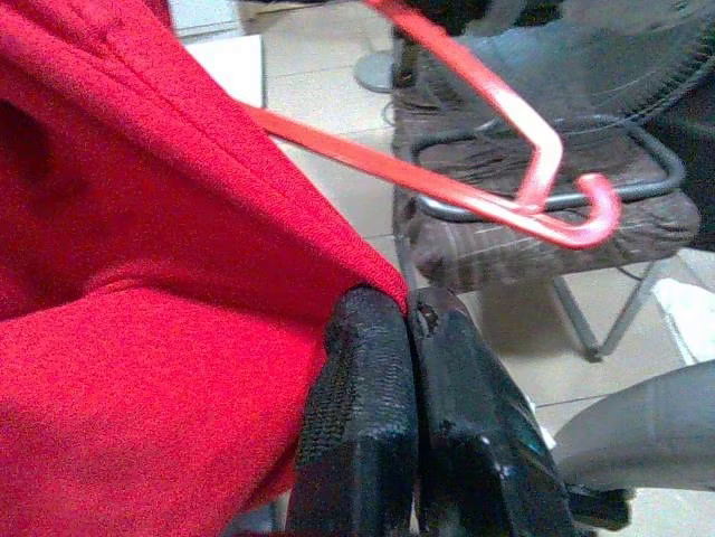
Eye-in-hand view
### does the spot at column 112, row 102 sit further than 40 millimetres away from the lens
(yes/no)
yes

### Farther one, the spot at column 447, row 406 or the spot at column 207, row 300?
the spot at column 207, row 300

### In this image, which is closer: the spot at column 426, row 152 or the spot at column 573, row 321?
the spot at column 426, row 152

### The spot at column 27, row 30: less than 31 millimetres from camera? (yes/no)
no

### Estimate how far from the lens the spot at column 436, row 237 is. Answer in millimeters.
687 millimetres

